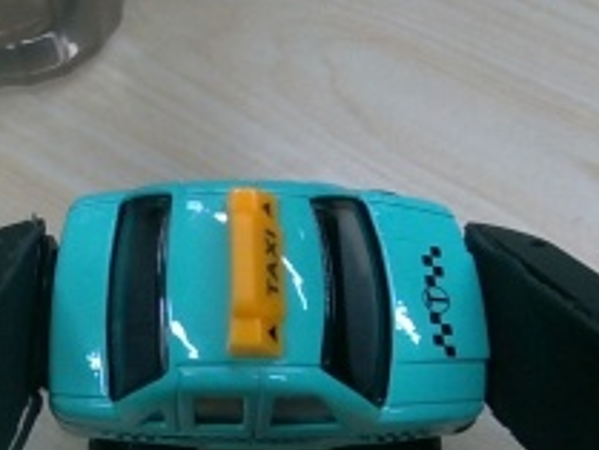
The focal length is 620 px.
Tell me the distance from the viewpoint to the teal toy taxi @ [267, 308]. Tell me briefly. 0.075 m from the camera.
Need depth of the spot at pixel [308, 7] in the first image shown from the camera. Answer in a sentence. The camera is 0.170 m from the spot at pixel [308, 7] in the first image shown.
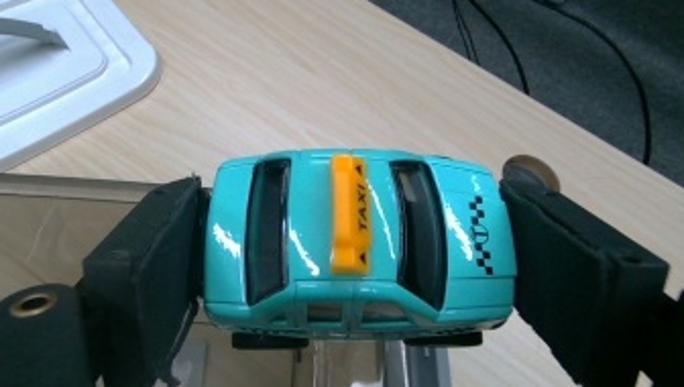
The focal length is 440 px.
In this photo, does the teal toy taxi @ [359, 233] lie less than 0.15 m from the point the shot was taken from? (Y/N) Y.
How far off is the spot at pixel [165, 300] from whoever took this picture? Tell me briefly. Approximately 0.072 m.
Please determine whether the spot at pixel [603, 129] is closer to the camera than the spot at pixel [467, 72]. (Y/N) N.
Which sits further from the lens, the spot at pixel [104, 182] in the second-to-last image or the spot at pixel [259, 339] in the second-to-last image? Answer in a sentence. The spot at pixel [104, 182] in the second-to-last image is the farther one.
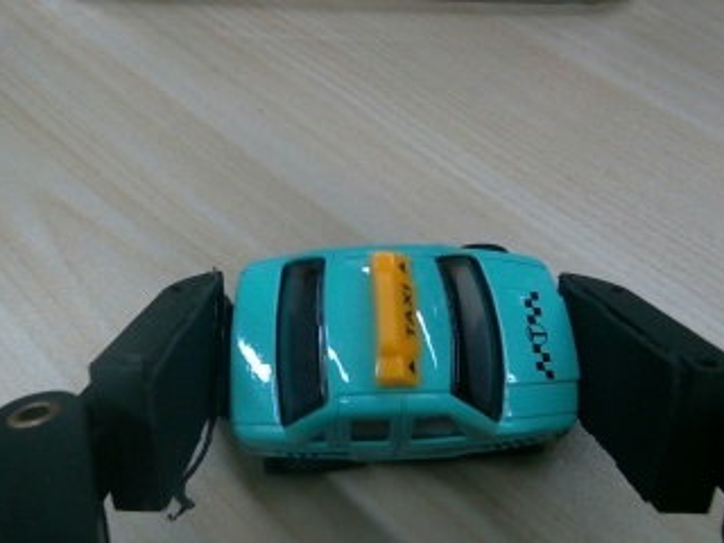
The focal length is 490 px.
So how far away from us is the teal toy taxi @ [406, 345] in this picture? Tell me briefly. About 0.073 m.
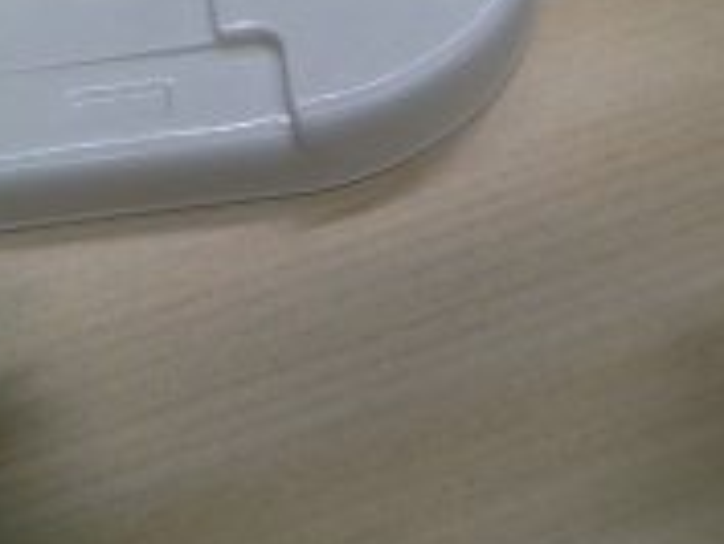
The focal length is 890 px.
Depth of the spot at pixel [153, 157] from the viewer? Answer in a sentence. It's 0.102 m away.
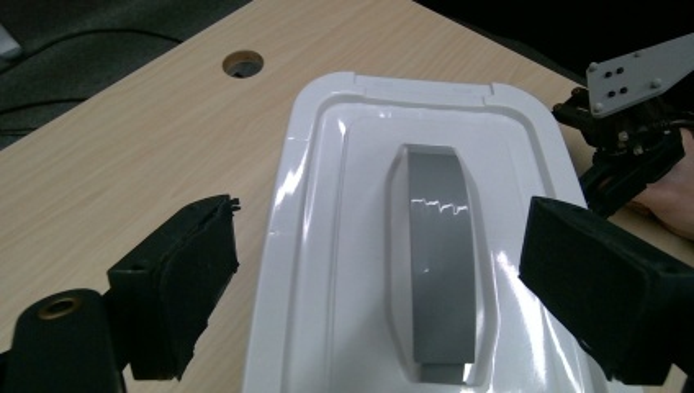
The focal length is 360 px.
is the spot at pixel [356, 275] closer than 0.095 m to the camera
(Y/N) N.
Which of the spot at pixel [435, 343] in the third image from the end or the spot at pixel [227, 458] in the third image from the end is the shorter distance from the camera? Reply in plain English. Should be the spot at pixel [435, 343] in the third image from the end.
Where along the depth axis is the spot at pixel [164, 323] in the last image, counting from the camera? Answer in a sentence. I'd say 0.064 m.
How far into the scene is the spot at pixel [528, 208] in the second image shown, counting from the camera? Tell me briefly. Around 0.085 m.
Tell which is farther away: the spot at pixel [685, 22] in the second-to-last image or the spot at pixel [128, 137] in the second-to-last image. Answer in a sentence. The spot at pixel [685, 22] in the second-to-last image is further away.
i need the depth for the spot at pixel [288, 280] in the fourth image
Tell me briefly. Somewhere near 0.106 m.
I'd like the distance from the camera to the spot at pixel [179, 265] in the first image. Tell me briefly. About 0.078 m from the camera.
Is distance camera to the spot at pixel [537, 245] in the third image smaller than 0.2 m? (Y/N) Y.
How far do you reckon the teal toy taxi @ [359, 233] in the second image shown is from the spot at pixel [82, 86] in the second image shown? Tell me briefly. ~0.352 m
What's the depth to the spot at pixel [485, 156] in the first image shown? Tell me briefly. Somewhere near 0.159 m.
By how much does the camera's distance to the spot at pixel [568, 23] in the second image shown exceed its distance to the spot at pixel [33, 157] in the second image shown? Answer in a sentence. I'd say 1.194 m.
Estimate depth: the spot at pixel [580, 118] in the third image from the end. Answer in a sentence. I'd say 0.133 m.
